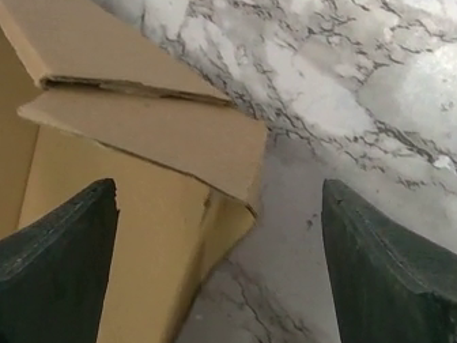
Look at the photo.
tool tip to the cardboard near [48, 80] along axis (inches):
0.9
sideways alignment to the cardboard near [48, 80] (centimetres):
4.6 to the left
